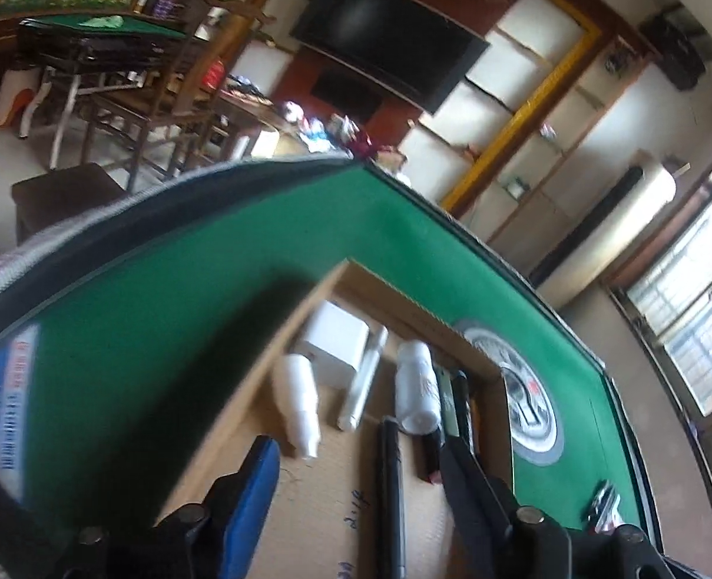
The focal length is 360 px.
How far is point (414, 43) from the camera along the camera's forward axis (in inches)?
78.52

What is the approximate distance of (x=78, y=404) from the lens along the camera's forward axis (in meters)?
0.15

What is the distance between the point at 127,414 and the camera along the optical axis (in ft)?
0.53

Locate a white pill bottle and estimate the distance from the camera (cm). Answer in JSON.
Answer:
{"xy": [415, 387], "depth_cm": 26.3}

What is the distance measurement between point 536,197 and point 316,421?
2.42 metres

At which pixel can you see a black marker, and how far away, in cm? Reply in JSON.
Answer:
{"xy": [390, 522], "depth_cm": 18.4}

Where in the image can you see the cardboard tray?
(258, 390)

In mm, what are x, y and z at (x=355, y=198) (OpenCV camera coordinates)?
(-1, -150, 589)

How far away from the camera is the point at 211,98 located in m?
1.38

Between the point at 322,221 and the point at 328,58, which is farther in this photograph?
the point at 328,58

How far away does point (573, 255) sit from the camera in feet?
6.35

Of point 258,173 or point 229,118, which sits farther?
point 229,118

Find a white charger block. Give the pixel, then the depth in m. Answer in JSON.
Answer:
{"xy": [336, 344], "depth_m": 0.254}

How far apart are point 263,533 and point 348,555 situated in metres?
0.05

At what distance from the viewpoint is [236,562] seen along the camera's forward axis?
60 millimetres

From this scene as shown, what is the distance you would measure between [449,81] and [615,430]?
2.21 meters

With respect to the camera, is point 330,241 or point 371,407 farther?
point 330,241

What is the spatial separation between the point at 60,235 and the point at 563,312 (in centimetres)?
256.5

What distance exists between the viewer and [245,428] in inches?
7.59

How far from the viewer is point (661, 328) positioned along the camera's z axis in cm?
145.7

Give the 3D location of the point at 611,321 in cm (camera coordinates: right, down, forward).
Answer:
(149.5, 12.2, 174.7)
